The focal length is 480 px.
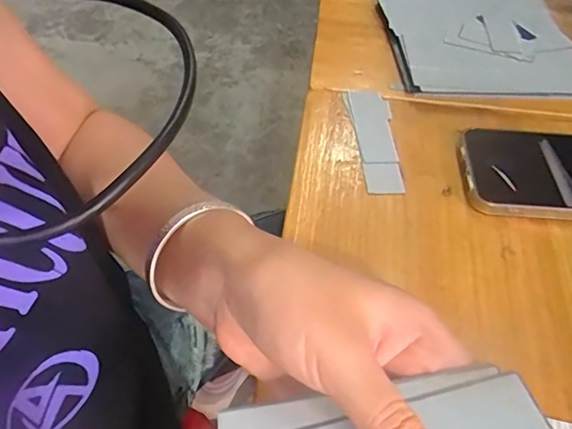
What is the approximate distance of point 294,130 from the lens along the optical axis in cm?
153.3

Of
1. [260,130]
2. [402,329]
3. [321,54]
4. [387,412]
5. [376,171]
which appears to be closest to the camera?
[387,412]

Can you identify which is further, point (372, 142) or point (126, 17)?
point (126, 17)

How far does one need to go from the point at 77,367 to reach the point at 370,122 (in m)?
0.262

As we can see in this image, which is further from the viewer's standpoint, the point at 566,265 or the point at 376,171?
the point at 376,171

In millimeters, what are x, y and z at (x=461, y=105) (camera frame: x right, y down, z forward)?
(143, -89, 394)

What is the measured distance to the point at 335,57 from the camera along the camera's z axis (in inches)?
16.87

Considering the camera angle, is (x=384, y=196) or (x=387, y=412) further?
(x=384, y=196)

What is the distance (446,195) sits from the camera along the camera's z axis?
332 millimetres

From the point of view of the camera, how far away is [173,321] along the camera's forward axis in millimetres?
548

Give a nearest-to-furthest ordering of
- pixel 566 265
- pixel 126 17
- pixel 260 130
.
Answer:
pixel 566 265, pixel 260 130, pixel 126 17

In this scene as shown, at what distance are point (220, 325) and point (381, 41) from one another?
0.343 m

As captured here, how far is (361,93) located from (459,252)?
16.2cm

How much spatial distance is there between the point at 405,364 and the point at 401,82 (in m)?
0.284

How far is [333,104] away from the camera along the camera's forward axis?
390mm

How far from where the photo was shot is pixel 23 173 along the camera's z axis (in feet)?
0.678

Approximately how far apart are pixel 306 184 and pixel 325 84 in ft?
0.395

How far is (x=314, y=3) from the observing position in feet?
6.638

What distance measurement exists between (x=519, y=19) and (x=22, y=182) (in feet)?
1.442

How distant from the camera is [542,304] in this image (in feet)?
0.922

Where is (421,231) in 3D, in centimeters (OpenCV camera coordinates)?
(8.9, 1.1, 31.4)

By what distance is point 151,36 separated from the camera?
1.819 meters

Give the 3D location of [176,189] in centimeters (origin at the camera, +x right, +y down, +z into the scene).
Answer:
(-5.7, -1.3, 25.2)
